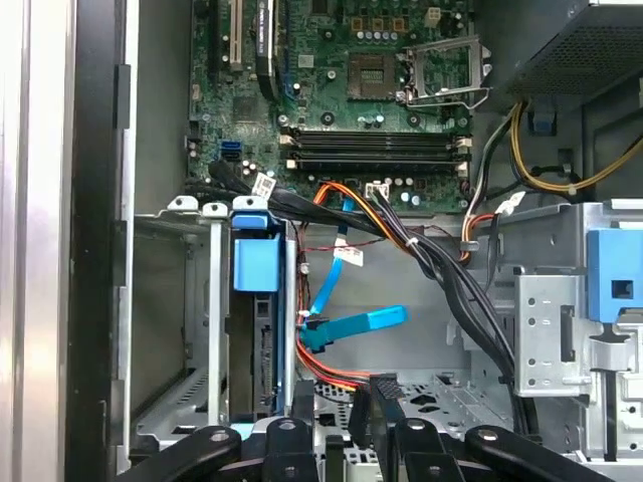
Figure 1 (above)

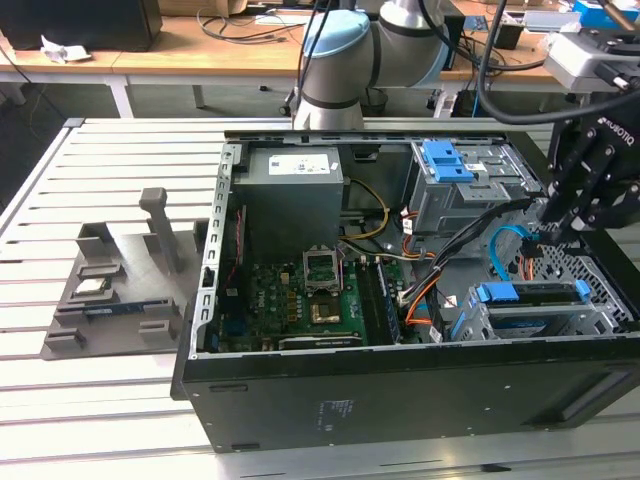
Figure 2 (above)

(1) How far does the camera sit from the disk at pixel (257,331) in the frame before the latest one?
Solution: about 8.1 inches
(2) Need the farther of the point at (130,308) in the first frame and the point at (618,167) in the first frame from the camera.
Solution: the point at (618,167) in the first frame
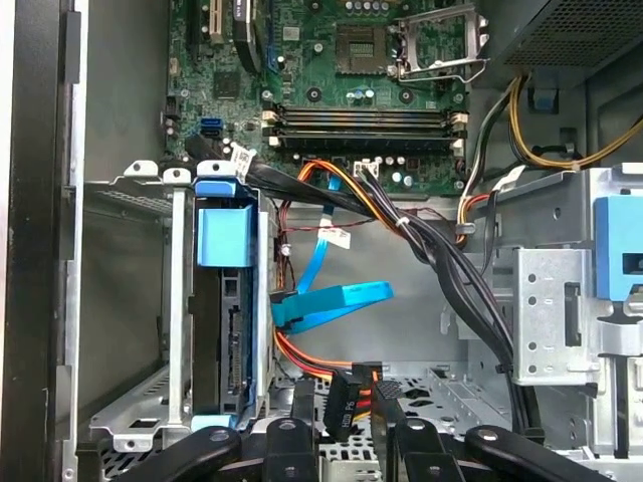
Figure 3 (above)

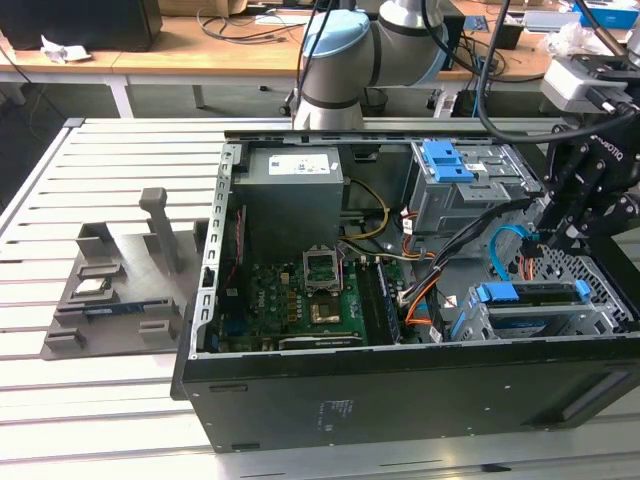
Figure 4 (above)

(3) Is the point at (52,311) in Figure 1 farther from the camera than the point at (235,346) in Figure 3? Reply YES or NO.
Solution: YES
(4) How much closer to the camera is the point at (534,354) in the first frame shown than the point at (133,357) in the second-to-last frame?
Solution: 2.5 inches
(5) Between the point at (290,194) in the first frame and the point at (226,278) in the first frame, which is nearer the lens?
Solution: the point at (226,278) in the first frame
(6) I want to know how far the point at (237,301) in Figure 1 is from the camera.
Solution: about 8.1 inches
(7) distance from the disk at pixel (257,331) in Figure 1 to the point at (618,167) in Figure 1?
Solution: about 11.8 inches
